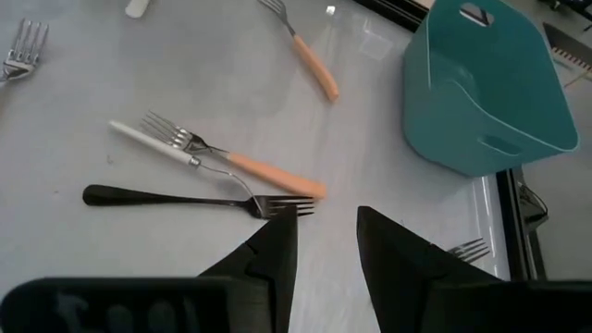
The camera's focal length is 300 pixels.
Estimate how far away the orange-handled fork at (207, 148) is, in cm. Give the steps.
Real span ≈ 20.2 cm
Edges: (143, 121), (323, 197)
Span in pixels = √((323 - 143)² + (197 - 121)²) = 195 px
Distance from the camera = focal length × real span / span in pixels = 300 × 20.2 / 195 = 31.1 cm
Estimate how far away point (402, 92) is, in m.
0.479
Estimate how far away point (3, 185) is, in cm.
24.0
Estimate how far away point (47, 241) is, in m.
0.234
